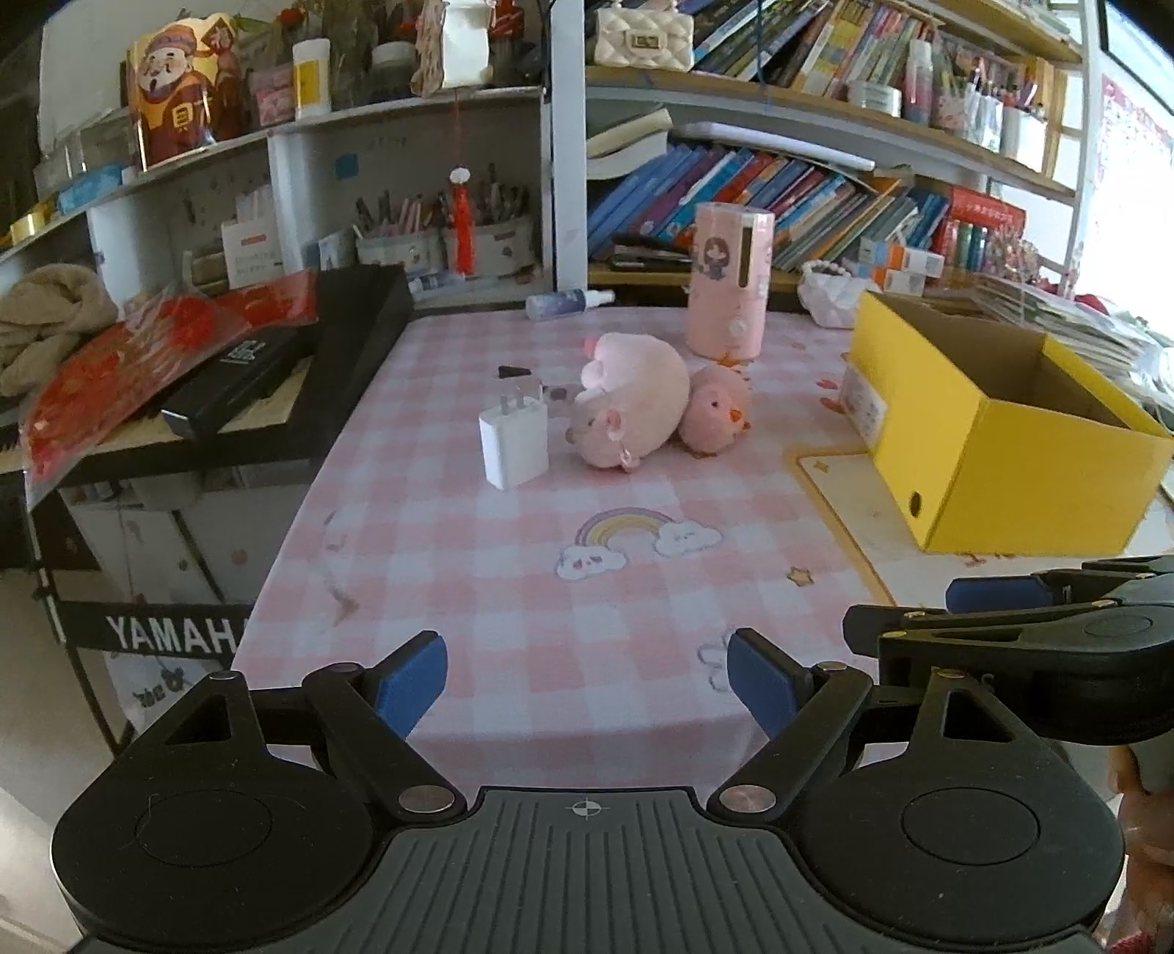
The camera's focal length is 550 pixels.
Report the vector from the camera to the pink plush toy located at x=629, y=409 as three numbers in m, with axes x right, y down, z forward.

(0.027, -0.066, 0.367)

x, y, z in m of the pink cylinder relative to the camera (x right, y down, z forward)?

(0.143, -0.264, 0.478)

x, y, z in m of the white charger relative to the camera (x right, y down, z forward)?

(-0.049, -0.047, 0.360)

